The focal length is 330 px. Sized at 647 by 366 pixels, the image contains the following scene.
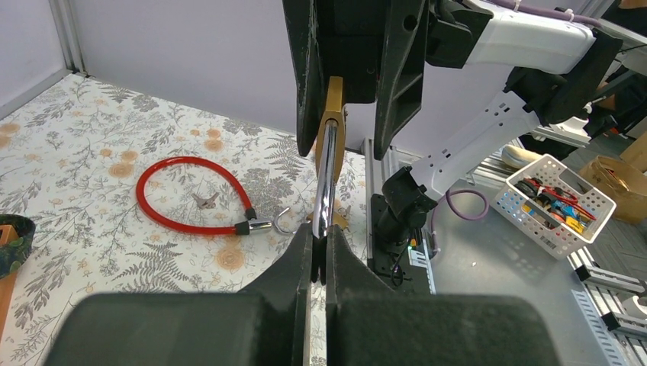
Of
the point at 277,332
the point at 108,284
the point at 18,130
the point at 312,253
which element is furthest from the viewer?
the point at 18,130

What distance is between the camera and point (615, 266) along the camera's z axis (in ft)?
7.304

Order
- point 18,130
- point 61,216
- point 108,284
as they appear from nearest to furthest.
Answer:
1. point 108,284
2. point 61,216
3. point 18,130

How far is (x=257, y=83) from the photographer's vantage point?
78.9cm

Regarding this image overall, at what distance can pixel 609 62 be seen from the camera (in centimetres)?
39.7

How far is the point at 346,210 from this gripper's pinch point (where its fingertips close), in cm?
52.9

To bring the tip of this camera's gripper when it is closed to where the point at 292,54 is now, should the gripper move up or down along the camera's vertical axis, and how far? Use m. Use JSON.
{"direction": "up", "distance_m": 0.103}

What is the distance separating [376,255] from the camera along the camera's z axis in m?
0.604

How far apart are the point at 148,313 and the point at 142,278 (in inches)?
20.02

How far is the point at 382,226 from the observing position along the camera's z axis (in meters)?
0.624

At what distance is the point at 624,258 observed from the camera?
232.6 centimetres

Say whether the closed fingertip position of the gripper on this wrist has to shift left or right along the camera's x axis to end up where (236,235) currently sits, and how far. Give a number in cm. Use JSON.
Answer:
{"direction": "left", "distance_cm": 14.8}

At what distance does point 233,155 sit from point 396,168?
39.3 cm

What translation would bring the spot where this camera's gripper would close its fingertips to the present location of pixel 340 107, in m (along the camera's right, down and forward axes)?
(0.010, -0.061, 0.026)

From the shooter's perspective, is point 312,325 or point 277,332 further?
point 312,325

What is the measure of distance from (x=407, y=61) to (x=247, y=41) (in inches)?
23.76

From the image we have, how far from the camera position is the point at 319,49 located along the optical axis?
0.741 feet

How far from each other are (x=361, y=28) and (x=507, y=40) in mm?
221

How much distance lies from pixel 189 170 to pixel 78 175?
0.178 metres

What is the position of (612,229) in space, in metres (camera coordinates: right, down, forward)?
(2.273, 0.338, 2.568)

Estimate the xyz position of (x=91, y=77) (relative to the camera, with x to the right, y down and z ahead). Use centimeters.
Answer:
(-54.4, -25.5, 75.8)

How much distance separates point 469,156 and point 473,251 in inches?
11.02

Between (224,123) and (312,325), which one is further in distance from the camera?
(224,123)

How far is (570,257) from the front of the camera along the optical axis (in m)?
0.766

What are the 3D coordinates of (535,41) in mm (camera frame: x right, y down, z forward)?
(237, -163, 364)

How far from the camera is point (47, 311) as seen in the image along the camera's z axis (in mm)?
405
